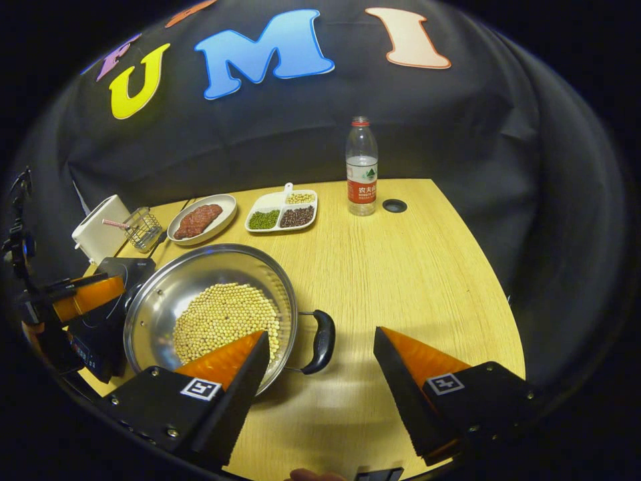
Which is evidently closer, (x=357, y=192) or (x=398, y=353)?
(x=398, y=353)

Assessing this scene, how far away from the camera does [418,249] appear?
13.57 inches

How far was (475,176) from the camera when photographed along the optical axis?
0.477 meters

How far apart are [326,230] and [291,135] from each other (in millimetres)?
300

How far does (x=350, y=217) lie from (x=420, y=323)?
279 millimetres

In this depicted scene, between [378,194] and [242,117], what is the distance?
1.384 feet

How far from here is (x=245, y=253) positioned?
0.304m

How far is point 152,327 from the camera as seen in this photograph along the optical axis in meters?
0.233

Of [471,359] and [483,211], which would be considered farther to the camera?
[483,211]

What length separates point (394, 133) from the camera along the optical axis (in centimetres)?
45.4

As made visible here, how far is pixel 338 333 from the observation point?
0.250 metres

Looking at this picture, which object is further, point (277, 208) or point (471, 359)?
point (277, 208)

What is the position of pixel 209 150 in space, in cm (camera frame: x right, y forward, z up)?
(-32.4, 51.6, 30.2)

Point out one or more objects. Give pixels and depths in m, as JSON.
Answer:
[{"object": "pot", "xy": [187, 274], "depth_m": 0.304}]

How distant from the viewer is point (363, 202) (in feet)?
1.371

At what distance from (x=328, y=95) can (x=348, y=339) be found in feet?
1.820

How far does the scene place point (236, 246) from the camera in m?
0.313

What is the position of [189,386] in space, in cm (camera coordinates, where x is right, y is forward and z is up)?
(-5.5, 5.7, -7.0)
